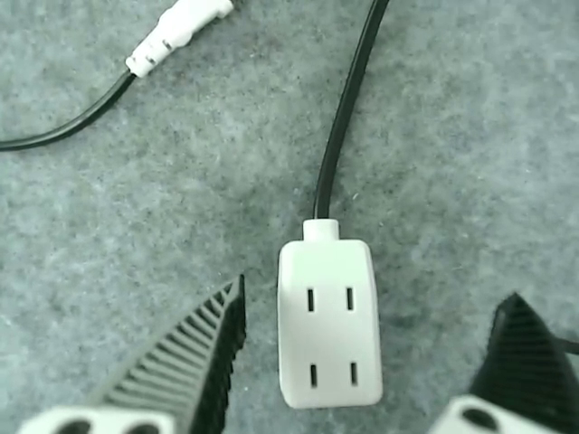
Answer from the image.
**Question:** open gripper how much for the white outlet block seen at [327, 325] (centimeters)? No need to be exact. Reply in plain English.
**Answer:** That'd be about 3 cm.

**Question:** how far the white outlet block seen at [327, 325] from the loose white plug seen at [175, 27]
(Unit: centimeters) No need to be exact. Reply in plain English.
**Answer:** My estimate is 9 cm.

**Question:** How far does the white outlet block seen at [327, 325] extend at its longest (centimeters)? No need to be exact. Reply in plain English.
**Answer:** Probably 5 cm.

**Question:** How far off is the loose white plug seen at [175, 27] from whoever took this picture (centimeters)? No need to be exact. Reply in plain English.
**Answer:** Around 11 cm.

